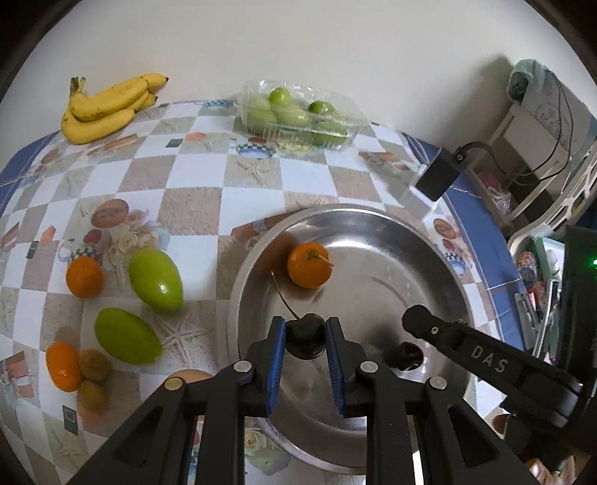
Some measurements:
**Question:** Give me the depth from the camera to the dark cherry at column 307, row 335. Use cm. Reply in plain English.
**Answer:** In camera coordinates, the dark cherry at column 307, row 335 has a depth of 12.5 centimetres.

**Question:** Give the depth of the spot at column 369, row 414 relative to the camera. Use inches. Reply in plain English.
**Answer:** From the viewpoint of this photo, the spot at column 369, row 414 is 2.5 inches away.

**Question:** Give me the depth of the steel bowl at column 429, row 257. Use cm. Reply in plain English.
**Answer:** In camera coordinates, the steel bowl at column 429, row 257 has a depth of 22.5 centimetres.

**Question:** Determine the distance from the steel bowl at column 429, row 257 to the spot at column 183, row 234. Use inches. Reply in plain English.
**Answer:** Going straight from the steel bowl at column 429, row 257 to the spot at column 183, row 234 covers 10.0 inches.

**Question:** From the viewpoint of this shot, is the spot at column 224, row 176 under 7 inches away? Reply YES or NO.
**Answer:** NO

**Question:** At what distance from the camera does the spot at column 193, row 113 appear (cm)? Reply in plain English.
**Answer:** Relative to the camera, the spot at column 193, row 113 sits at a depth of 29.8 centimetres.

